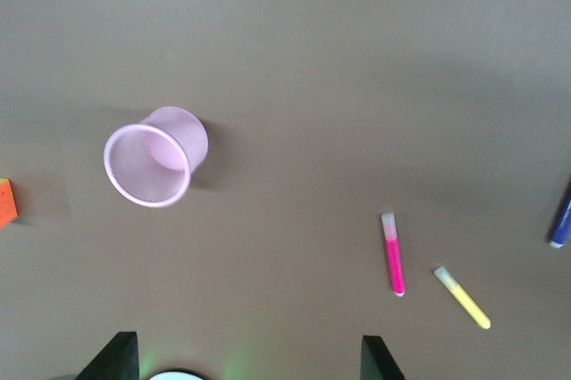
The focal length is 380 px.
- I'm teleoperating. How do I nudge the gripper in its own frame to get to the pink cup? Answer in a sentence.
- It needs 14.1cm left, 10.7cm up and 32.5cm forward.
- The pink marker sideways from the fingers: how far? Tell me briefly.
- Roughly 17.2cm right.
